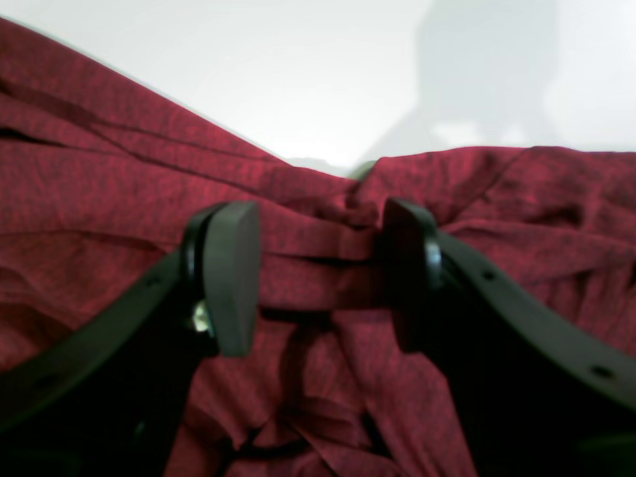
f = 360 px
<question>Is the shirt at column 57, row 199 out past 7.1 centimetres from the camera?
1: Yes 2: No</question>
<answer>1</answer>
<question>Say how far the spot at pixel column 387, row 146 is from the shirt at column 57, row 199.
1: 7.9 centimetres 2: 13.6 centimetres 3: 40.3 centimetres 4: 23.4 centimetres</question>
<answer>2</answer>
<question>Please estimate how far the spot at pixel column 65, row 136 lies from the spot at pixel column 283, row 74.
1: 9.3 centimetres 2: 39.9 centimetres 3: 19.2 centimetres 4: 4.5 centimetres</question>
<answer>1</answer>
